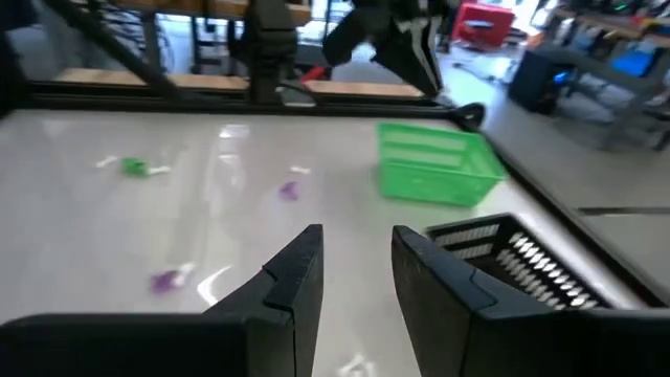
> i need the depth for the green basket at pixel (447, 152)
0.497 m.
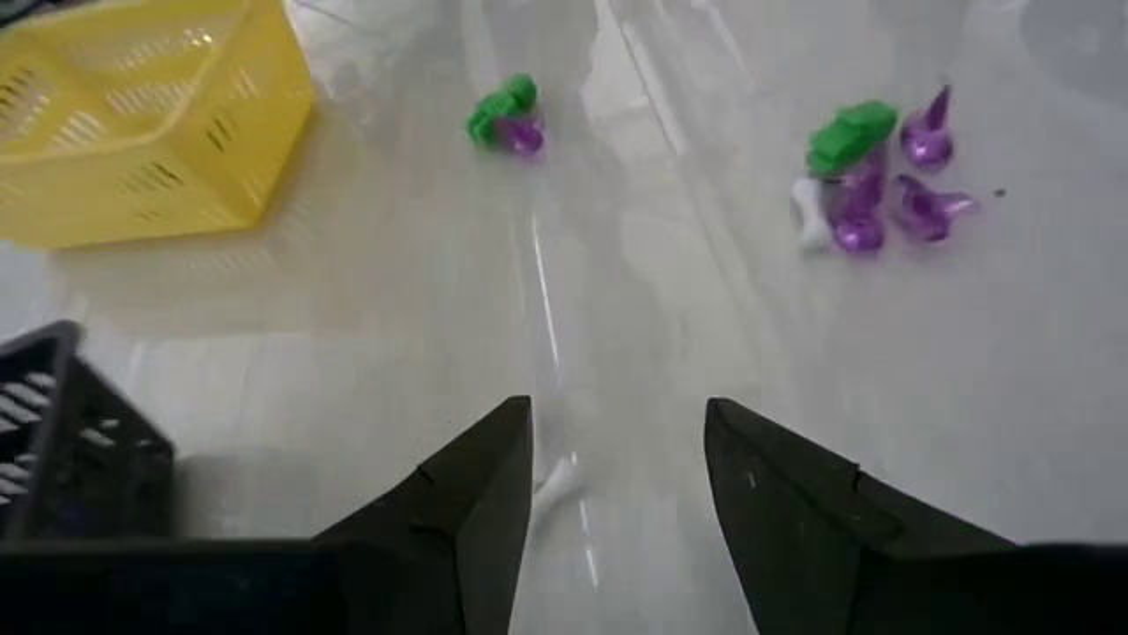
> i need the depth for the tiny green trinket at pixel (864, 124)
0.175 m.
